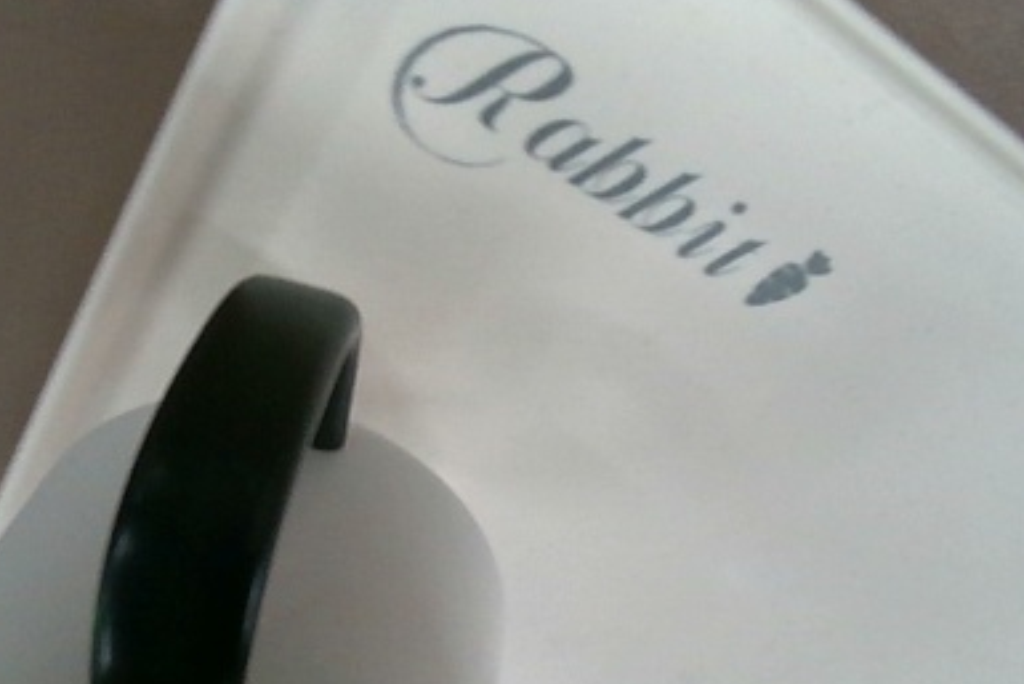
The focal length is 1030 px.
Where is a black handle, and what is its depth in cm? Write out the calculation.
Pixel: (214, 520)
Edges: (128, 483), (278, 537)
Size in the image = √((278 - 128)² + (537 - 483)²) = 159 px
Physical size ≈ 1.6 cm
Depth = focal length · physical size / size in the image = 1030 · 1.6 / 159 = 10.4 cm
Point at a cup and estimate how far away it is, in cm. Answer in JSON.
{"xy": [360, 610], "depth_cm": 13.7}
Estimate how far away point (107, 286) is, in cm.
19.8
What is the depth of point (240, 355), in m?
0.12
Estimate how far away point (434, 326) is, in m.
0.21
